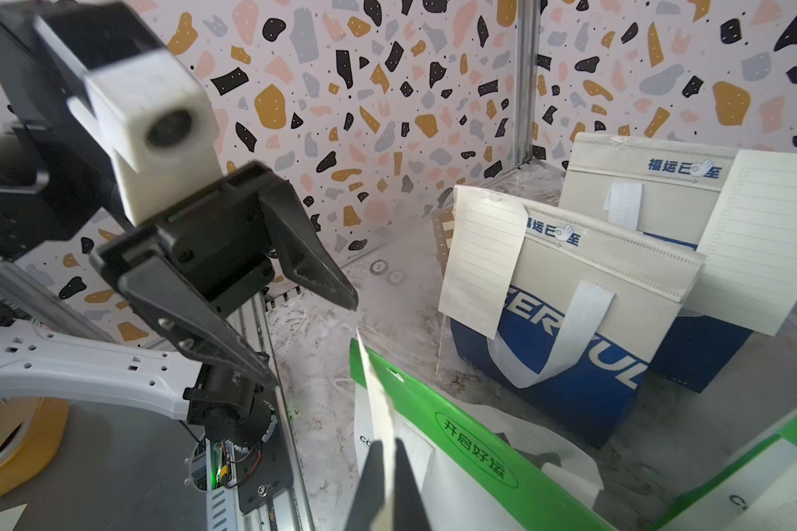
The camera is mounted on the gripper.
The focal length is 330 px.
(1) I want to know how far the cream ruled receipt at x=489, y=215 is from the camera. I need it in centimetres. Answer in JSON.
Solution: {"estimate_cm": 31.1}
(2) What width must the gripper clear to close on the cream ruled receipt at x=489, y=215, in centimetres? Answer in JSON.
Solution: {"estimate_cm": 6.8}
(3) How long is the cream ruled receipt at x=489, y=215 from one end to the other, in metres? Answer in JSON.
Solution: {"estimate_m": 0.136}
